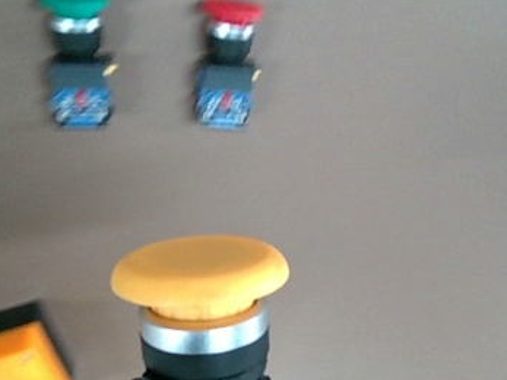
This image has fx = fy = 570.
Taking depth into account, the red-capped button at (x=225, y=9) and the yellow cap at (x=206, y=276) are twenty-seven centimetres apart.
